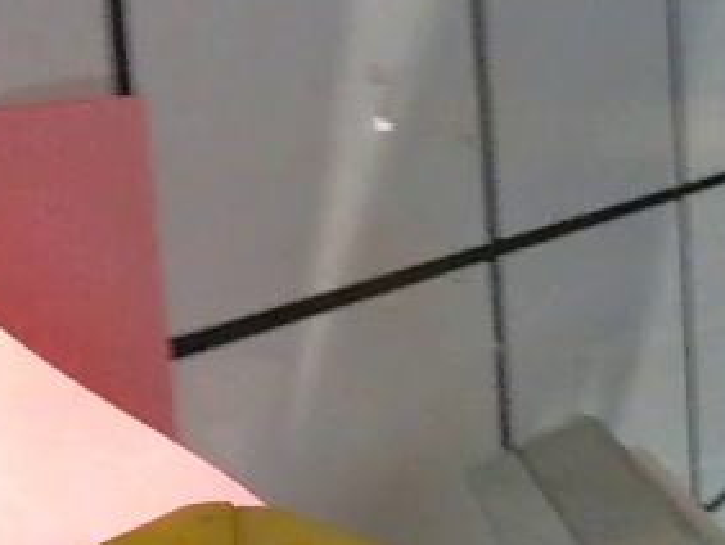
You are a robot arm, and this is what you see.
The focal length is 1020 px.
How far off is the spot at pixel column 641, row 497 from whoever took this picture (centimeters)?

Approximately 14.9 cm.

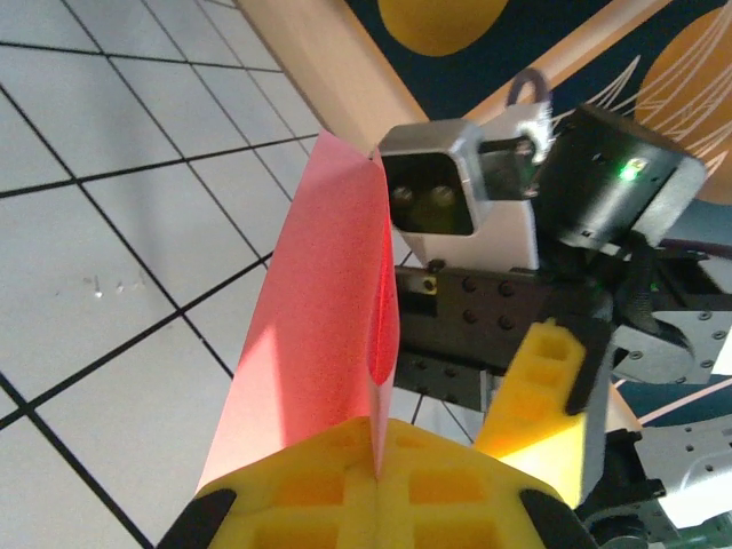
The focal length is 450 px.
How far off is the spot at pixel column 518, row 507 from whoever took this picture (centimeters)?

Approximately 6.0 cm.

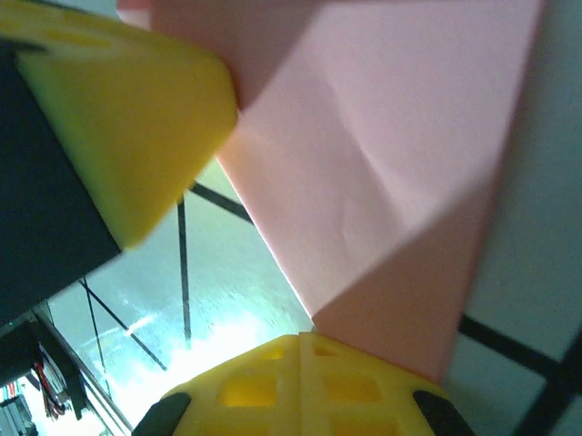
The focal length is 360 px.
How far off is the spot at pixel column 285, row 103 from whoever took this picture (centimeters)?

Approximately 7.3 cm.

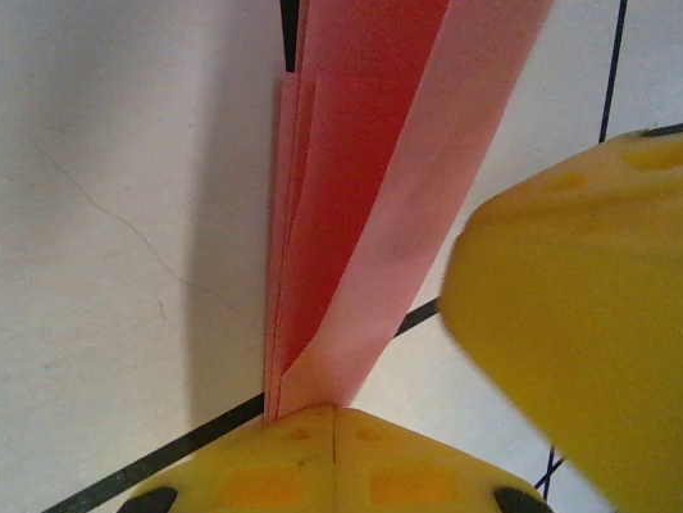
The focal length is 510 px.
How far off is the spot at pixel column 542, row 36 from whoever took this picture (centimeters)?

Approximately 10.5 cm.

